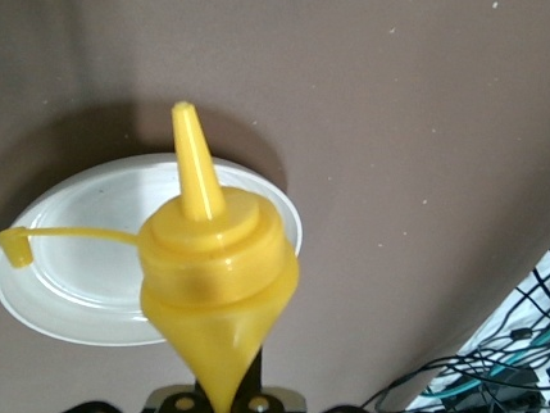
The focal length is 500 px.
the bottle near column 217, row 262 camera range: 12 cm
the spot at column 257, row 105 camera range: 29 cm
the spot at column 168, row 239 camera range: 13 cm
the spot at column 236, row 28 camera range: 25 cm
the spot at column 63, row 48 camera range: 23 cm
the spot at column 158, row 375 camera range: 51 cm
